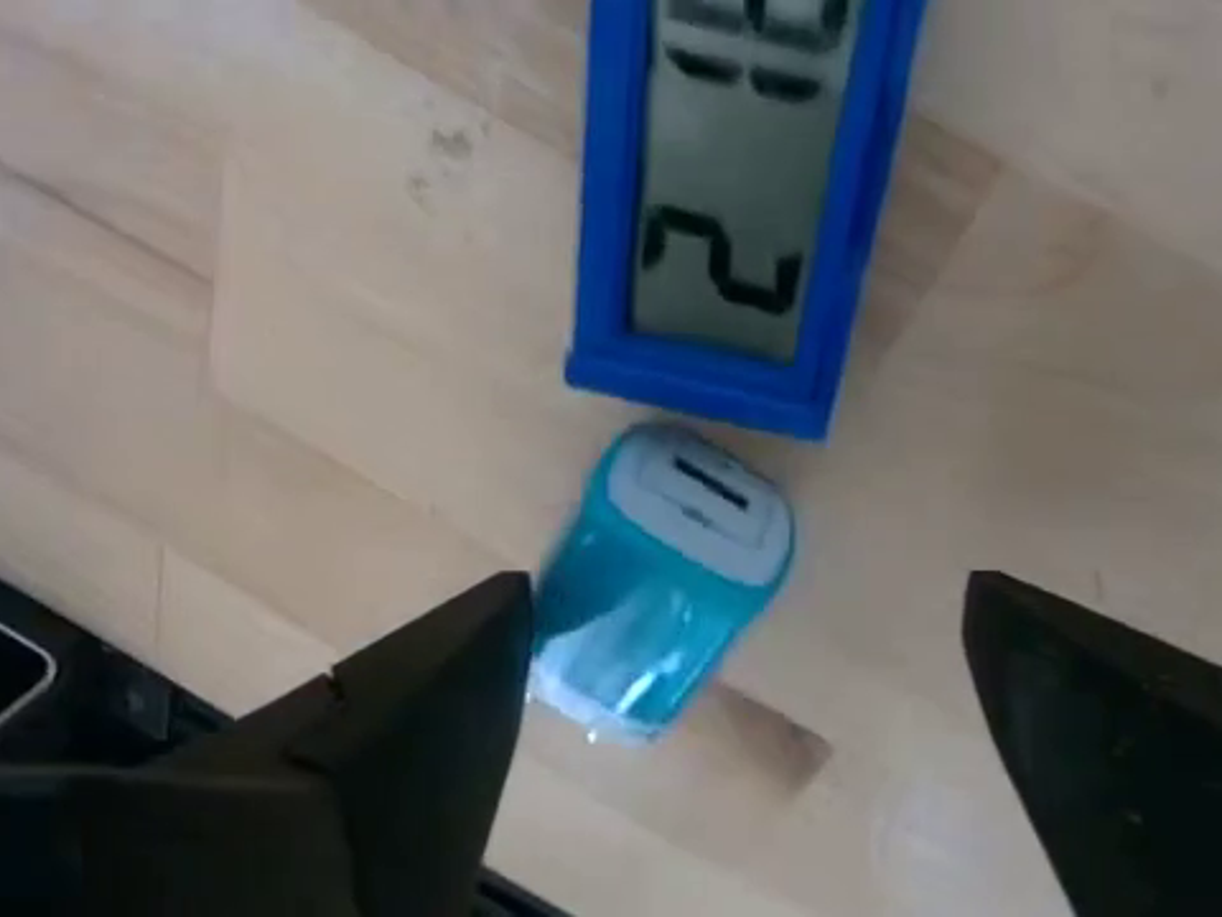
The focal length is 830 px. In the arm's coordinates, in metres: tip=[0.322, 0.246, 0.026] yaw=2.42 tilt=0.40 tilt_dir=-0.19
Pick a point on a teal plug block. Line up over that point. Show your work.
Teal plug block: at (663, 584)
Spot straight below the gripper: (748, 602)
Error right in the picture ≈ -0.010 m
Error up in the picture ≈ 0.005 m
Picture right, in the arm's axes = (cos(yaw), sin(yaw)) = (cos(2.42), sin(2.42)) = (-0.751, 0.661)
Picture up, in the arm's axes = (-sin(yaw), cos(yaw)) = (-0.661, -0.751)
Move = error right · picture right + error up · picture up = -0.010 · (-0.751, 0.661) + 0.005 · (-0.661, -0.751) = (0.004, -0.010) m
New position = tip + move = (0.322, 0.246) + (0.004, -0.010) = (0.326, 0.236) m
Length of the move = √(0.004² + (-0.010)²) = 0.011 m
Lined up already (within 0.02 m)? 0.011 < 0.02, so yes
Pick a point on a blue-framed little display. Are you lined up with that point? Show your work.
Blue-framed little display: at (744, 189)
Spot straight below the gripper: (748, 602)
Error right in the picture ≈ -0.007 m
Error up in the picture ≈ 0.050 m
Picture right, in the arm's axes = (cos(yaw), sin(yaw)) = (cos(2.42), sin(2.42)) = (-0.751, 0.661)
Picture up, in the arm's axes = (-sin(yaw), cos(yaw)) = (-0.661, -0.751)
Move = error right · picture right + error up · picture up = -0.007 · (-0.751, 0.661) + 0.050 · (-0.661, -0.751) = (-0.028, -0.042) m
New position = tip + move = (0.322, 0.246) + (-0.028, -0.042) = (0.294, 0.204) m
Length of the move = √((-0.028)² + (-0.042)²) = 0.050 m
Lined up (within 0.02 m)? 0.050 ≥ 0.02, so no
